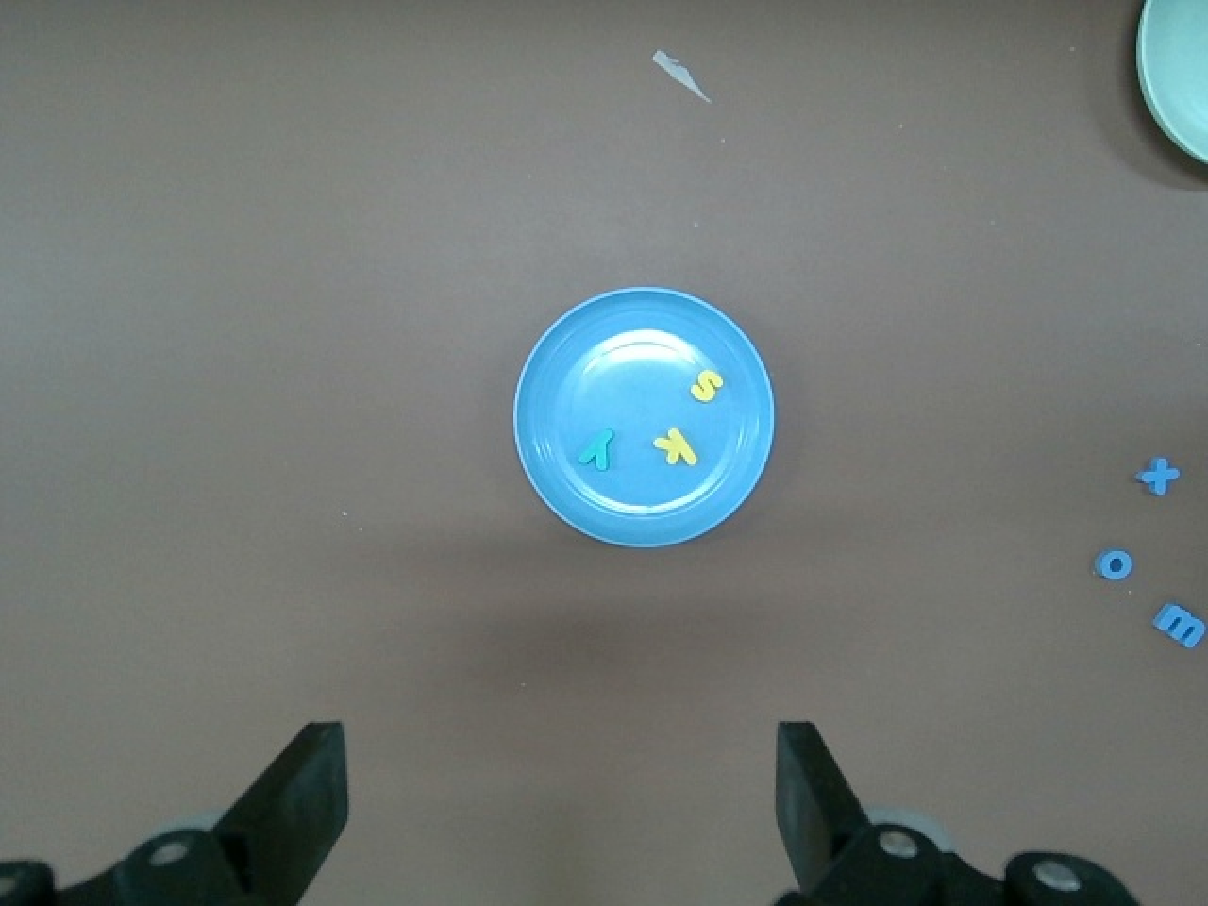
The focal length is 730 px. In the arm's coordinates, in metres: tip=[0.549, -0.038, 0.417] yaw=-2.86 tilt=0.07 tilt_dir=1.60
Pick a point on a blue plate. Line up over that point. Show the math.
Blue plate: at (644, 419)
Where the gripper would land: (605, 460)
Error right in the picture ~ 0.032 m
Error up in the picture ~ 0.030 m
Picture right, in the arm's axes = (cos(yaw), sin(yaw)) = (cos(-2.86), sin(-2.86)) = (-0.961, -0.278)
Picture up, in the arm's axes = (-sin(yaw), cos(yaw)) = (0.278, -0.961)
Move = error right * picture right + error up * picture up = 0.032 * (-0.961, -0.278) + 0.030 * (0.278, -0.961) = (-0.022, -0.038) m
Goal = tip + move = (0.549, -0.038) + (-0.022, -0.038) = (0.527, -0.076) m
Length of the move = sqrt((-0.022)**2 + (-0.038)**2) = 0.044 m
Lined up to begin with (within 0.02 m)? 0.044 >= 0.02, so no
